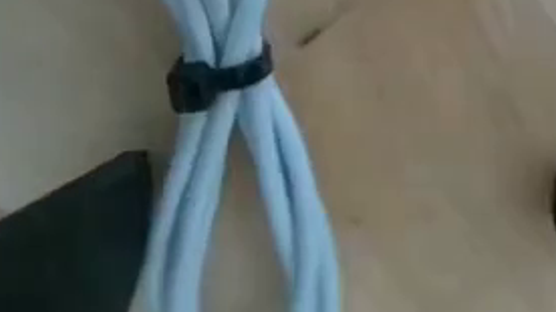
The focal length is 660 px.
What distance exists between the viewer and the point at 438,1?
94mm

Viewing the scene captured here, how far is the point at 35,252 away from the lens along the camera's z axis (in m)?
0.072

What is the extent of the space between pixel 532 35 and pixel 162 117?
2.26 inches

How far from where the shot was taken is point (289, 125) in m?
0.097

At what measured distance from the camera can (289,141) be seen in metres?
0.097

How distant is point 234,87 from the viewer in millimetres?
92

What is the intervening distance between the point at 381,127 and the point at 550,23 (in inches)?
1.17

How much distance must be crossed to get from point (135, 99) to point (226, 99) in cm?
1.6

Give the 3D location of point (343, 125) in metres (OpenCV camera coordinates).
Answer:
(0.010, -0.005, 0.100)

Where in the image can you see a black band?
(218, 85)

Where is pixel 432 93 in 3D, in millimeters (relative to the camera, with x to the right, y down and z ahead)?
(23, -10, 98)

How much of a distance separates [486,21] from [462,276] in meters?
0.041

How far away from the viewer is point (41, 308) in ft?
0.237

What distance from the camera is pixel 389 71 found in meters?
0.098

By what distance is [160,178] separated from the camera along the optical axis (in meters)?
0.105

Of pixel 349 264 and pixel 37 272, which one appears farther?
pixel 349 264

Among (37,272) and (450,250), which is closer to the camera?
(37,272)

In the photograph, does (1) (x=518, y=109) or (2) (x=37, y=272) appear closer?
(2) (x=37, y=272)
